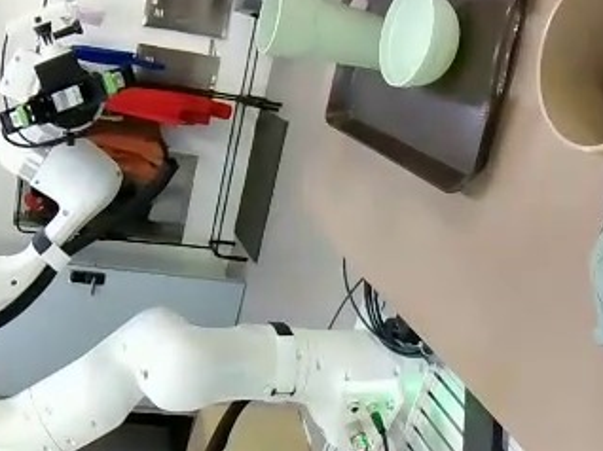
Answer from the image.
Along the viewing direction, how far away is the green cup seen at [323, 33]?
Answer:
Estimated at 30.4 in.
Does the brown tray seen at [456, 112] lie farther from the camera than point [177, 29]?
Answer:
no
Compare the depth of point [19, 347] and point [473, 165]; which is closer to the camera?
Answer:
That would be point [473, 165].
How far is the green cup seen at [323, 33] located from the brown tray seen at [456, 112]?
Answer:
approx 7.3 in
